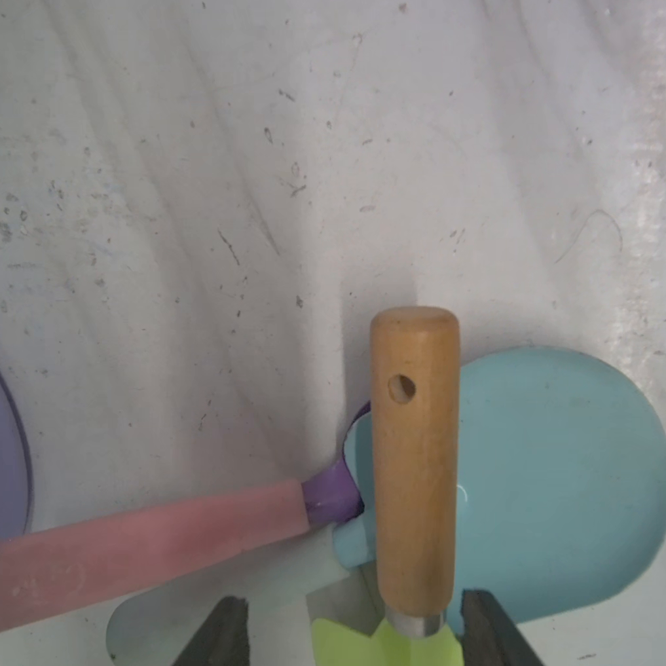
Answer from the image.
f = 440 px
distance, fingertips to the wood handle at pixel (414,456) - 3.6 cm
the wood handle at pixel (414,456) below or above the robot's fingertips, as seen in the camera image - above
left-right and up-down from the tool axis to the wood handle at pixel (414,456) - right 1.8 cm, up 2.1 cm
